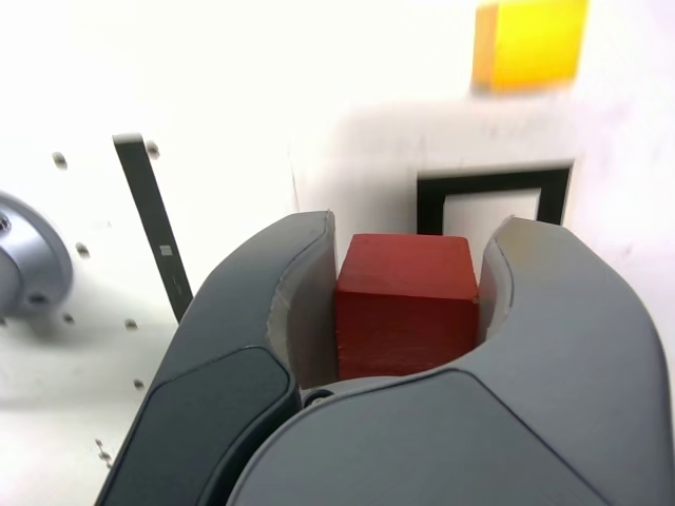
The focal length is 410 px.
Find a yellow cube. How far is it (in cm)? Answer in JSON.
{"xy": [528, 41], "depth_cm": 19.1}
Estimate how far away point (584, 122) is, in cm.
24.5
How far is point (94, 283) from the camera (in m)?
0.31
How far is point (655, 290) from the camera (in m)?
0.30
